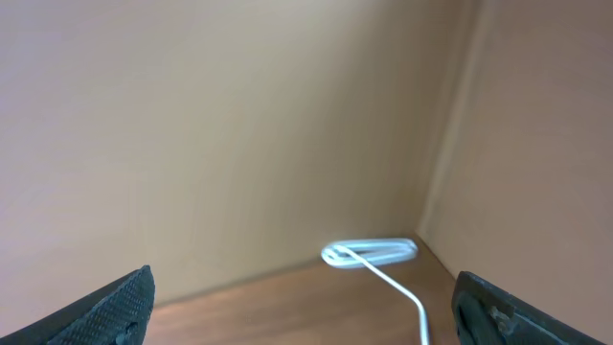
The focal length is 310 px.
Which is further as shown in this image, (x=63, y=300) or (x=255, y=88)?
(x=63, y=300)

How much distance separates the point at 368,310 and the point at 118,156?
20.01 inches

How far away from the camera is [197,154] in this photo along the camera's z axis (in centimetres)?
47.0

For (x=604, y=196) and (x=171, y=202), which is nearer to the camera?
(x=604, y=196)

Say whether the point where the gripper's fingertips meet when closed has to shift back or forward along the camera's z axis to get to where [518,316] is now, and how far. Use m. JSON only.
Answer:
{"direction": "back", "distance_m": 0.028}

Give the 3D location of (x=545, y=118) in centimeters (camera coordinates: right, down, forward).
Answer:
(33.7, -7.4, 42.9)

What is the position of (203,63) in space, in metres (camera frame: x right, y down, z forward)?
(-0.131, -0.141, 0.405)

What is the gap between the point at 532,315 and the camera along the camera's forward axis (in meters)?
0.07

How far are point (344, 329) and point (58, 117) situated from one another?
21.79 inches

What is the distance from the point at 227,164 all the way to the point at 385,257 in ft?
1.32

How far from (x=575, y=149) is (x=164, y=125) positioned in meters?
0.55

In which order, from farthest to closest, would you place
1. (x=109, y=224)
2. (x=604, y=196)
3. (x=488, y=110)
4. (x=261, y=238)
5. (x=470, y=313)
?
(x=261, y=238) > (x=488, y=110) > (x=109, y=224) > (x=604, y=196) > (x=470, y=313)

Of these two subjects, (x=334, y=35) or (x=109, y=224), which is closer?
(x=334, y=35)

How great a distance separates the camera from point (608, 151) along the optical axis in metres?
0.36

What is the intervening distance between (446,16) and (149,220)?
575 millimetres

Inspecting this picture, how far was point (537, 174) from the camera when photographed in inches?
17.83

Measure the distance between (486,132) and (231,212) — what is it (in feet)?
1.51

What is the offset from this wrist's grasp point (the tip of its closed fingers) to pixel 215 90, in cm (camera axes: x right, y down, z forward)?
(-12.1, -14.7, 33.4)

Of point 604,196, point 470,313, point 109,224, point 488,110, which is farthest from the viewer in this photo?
point 488,110

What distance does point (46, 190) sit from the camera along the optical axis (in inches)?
16.67

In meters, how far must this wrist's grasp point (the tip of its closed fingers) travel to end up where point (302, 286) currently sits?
0.59

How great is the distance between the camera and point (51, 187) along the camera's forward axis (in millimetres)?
423

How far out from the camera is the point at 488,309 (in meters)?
0.08

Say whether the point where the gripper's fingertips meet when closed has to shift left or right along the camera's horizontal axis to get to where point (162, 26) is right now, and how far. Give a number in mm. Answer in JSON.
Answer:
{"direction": "left", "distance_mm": 168}

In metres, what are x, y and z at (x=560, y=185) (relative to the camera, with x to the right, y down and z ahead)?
(0.354, 0.019, 0.423)

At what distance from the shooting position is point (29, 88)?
358 millimetres

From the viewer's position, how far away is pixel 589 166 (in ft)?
1.27
